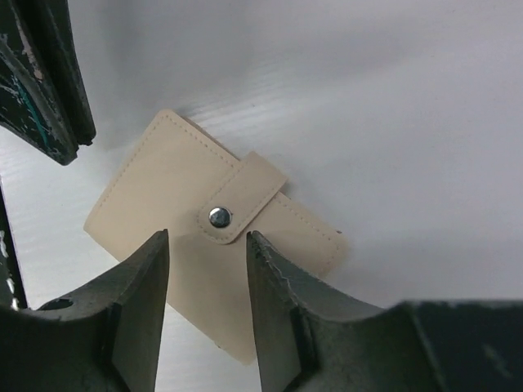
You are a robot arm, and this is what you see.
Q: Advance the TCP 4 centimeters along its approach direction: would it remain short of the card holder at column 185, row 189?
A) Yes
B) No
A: B
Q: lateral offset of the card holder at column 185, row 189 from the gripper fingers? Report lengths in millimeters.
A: Left 10 millimeters
